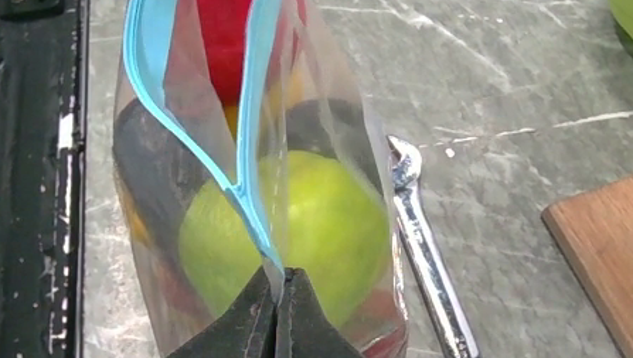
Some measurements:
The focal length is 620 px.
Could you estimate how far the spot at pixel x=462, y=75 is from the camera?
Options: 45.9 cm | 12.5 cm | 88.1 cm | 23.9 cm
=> 45.9 cm
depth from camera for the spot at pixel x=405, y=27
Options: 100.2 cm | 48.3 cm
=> 48.3 cm
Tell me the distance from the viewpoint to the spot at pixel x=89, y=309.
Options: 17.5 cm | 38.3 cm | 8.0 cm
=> 38.3 cm
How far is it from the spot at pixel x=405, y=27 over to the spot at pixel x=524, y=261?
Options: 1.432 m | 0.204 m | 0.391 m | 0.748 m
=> 0.204 m
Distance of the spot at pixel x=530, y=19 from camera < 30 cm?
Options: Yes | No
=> No
